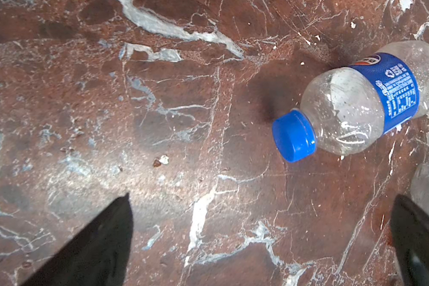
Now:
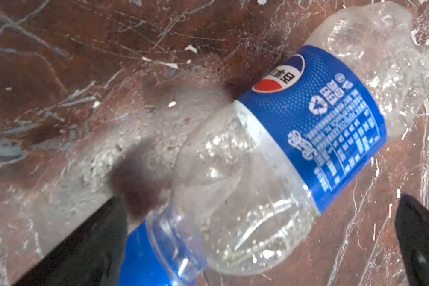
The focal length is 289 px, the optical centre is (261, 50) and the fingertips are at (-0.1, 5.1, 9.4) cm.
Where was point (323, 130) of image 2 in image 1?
[392, 84]
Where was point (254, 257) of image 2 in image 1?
[353, 135]
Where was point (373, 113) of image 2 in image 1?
[415, 87]
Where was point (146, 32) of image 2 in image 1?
[303, 20]
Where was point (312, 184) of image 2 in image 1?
[385, 108]
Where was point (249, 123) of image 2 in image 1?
[355, 73]
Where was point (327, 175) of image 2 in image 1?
[391, 107]
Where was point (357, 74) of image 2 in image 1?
[408, 66]
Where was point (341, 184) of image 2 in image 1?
[396, 118]
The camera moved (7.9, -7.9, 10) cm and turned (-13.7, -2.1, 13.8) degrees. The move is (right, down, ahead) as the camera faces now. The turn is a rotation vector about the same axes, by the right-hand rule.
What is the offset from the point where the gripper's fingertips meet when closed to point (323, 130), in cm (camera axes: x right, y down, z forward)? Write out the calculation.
In image 1: (392, 84)
Lens distortion: small
Without the rotation = (392, 84) rotated by (13.7, 2.1, -13.8) degrees = (403, -20)
Disparity in y = -20 − 130 = -150 px
Pixels from centre = -20 − 50 = -70 px
Depth = (focal length × move down − pixels from centre × move ahead) / disparity = (289 × (-7.9) − (-70) × 10) / (-150) = (-2283.1 − (-700)) / (-150) = -1583.1 / (-150) = 10.6 cm
Right of the camera ≈ 2.3 cm
Down from the camera ≈ 2.7 cm
Offset = (right, down, depth) − fingertips = (2.3, 2.7, 10.6) − (-0.1, 5.1, 9.4) = (2.4, -2.4, 1.2) cm
Between the fingers? no
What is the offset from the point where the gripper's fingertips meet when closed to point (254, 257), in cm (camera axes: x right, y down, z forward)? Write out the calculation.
In image 1: (353, 135)
Lens distortion: small
Without the rotation = (353, 135) rotated by (13.7, 2.1, -13.8) degrees = (371, 40)
Disparity in y = 40 − 257 = -217 px
Pixels from centre = 40 − 50 = -10 px
Depth = (focal length × move down − pixels from centre × move ahead) / disparity = (289 × (-7.9) − (-10) × 10) / (-217) = (-2283.1 − (-100)) / (-217) = -2183.1 / (-217) = 10.1 cm
Right of the camera ≈ -0.2 cm
Down from the camera ≈ 6.8 cm
Offset = (right, down, depth) − fingertips = (-0.2, 6.8, 10.1) − (-0.1, 5.1, 9.4) = (-0.1, 1.7, 0.7) cm
Between the fingers? maybe
